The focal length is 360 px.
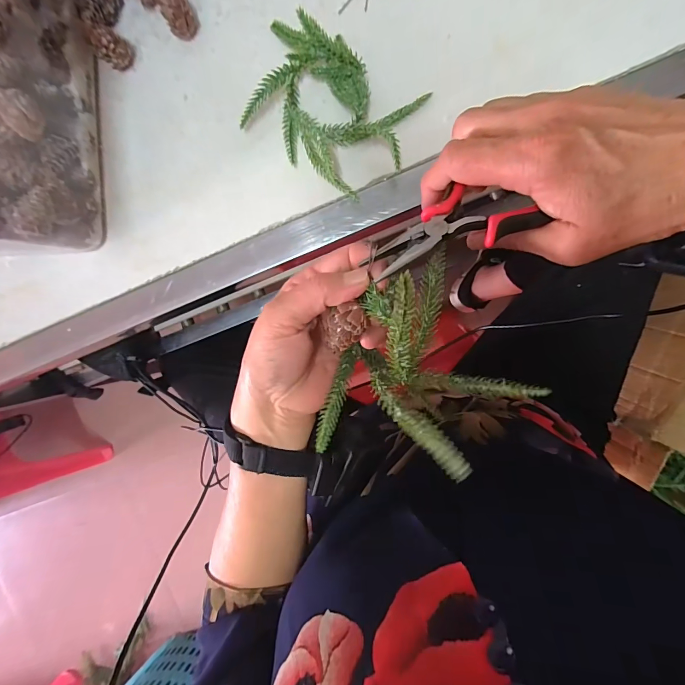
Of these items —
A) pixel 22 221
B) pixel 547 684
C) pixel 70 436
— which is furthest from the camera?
pixel 70 436

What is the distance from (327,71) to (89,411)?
1.259 meters

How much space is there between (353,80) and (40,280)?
322 millimetres

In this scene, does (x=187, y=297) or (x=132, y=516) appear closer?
(x=187, y=297)

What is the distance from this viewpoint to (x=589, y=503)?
22.8cm

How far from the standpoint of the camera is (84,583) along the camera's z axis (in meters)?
1.237

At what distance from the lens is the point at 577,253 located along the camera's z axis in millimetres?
179

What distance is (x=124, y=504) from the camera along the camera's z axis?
1.221 metres

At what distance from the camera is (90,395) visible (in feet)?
1.902

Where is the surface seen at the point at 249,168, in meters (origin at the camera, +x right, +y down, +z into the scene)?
(-0.076, -0.143, 0.297)

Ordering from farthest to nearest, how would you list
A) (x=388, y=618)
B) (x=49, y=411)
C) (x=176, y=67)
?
(x=49, y=411)
(x=176, y=67)
(x=388, y=618)

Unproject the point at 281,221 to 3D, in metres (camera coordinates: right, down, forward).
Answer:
(-0.050, -0.099, 0.296)

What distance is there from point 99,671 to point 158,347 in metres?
1.450

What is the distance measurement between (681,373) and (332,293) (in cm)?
63.3

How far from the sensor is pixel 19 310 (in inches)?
12.94

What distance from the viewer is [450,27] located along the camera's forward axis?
0.269 m

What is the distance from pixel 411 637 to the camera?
0.177 metres

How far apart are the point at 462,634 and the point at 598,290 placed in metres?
0.401

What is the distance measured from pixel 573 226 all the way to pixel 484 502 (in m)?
0.164

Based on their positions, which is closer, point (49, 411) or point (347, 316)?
point (347, 316)

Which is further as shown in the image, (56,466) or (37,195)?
(56,466)

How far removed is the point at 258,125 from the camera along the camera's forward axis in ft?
0.950

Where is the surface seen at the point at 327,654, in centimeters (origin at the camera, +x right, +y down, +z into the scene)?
(-0.8, 16.3, 18.9)
